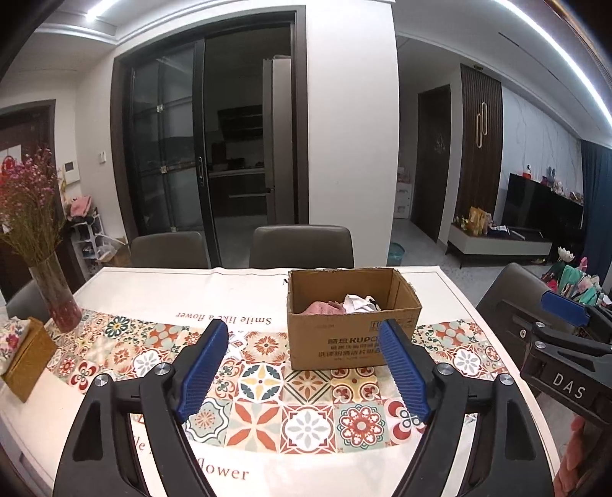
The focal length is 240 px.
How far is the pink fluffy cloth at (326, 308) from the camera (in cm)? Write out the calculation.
Real size ≈ 8.2 cm
Edges: (306, 308), (344, 308)
Size in the image = 344 - 306 = 38 px
Distance = focal length · real size / size in the image = 240 · 8.2 / 38 = 51.8 cm
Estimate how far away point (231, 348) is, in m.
0.490
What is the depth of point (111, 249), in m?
1.507
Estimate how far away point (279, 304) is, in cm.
63.6
